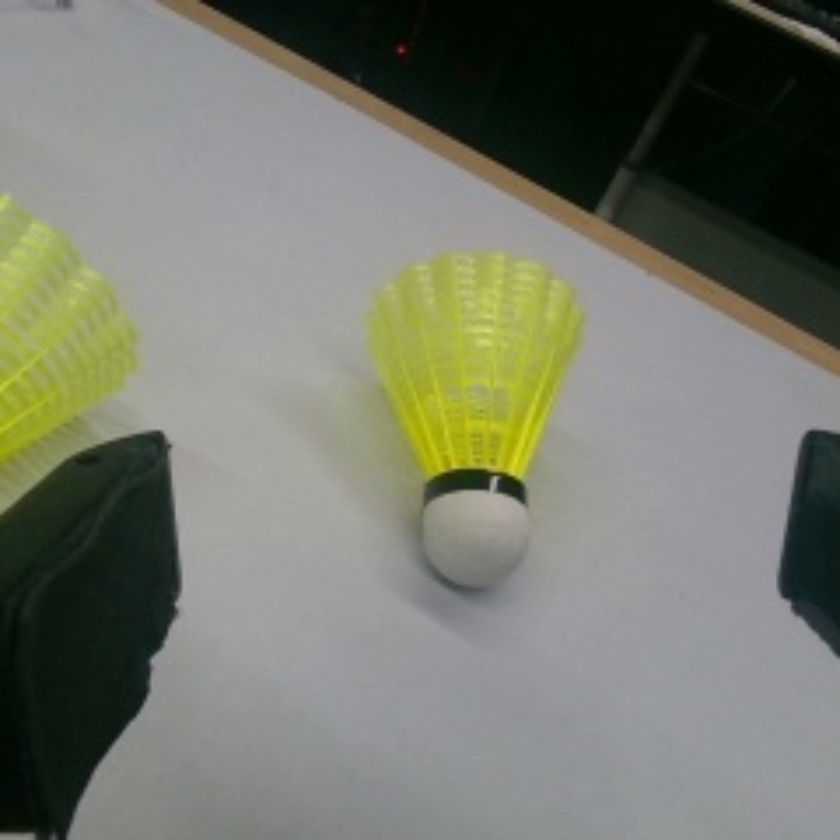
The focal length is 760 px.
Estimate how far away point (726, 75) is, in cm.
145.2
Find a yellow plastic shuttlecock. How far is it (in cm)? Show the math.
Location: (477, 316)
Endpoints: (423, 524), (493, 253)
Size in the image = √((493 - 423)² + (524 - 253)²) = 280 px
Real size ≈ 7.2 cm
Distance = focal length · real size / size in the image = 760 · 7.2 / 280 = 19.5 cm
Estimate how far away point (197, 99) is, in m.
0.366
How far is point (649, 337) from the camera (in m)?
0.339
